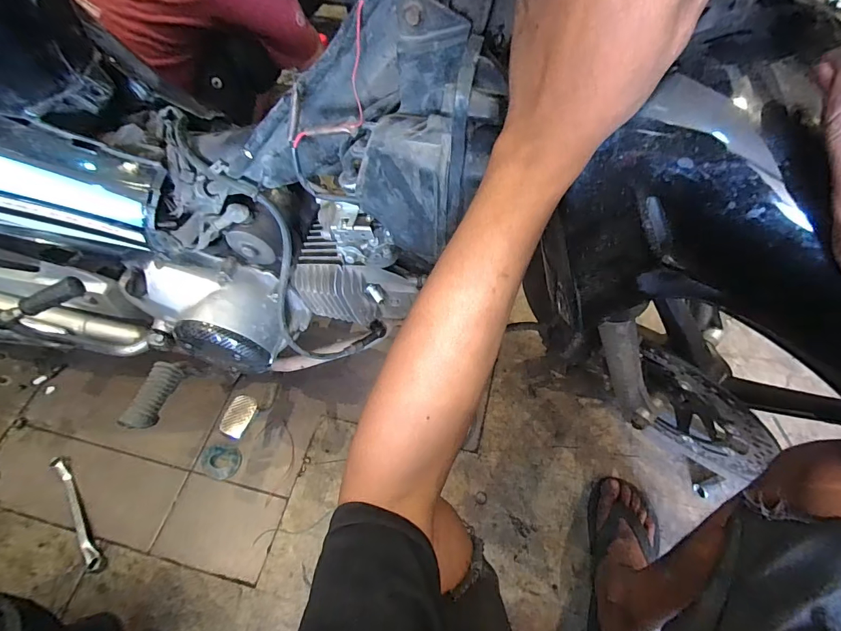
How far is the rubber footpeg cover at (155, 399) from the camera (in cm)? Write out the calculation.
Edge pixels: (175, 362), (132, 429)
Real span ≈ 10.1 cm
Span in the image = √((175 - 132)² + (429 - 362)²) = 80 px
Focal length ≈ 410 px
Distance = focal length × real span / span in the image = 410 × 10.1 / 80 = 51.8 cm
